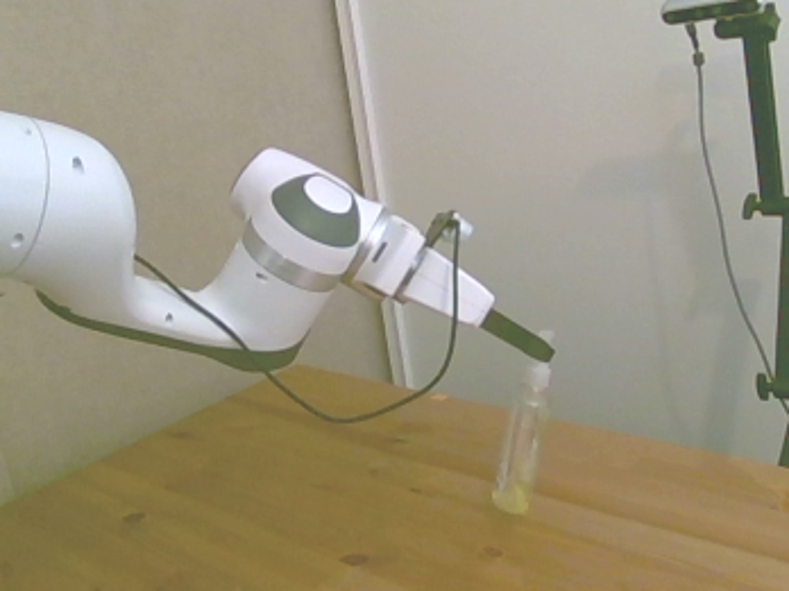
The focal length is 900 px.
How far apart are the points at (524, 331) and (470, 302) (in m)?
0.117
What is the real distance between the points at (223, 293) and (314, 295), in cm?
8.0
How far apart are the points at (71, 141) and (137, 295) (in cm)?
13.8
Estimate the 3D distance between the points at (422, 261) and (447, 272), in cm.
2.5
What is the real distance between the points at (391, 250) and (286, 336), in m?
0.121
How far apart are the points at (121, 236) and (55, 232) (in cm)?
5.0
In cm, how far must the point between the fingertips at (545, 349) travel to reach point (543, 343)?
1.3
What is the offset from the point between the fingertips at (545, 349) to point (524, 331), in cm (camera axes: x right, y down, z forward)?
-2.3, -2.0, -1.7
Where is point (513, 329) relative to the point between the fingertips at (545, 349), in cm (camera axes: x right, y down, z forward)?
-3.4, -2.2, -2.1
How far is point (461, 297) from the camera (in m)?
0.800
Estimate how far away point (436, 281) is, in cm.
80.0
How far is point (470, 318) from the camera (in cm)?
80.3
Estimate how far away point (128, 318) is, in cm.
68.2
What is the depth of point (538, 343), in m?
0.903
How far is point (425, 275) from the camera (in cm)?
80.2
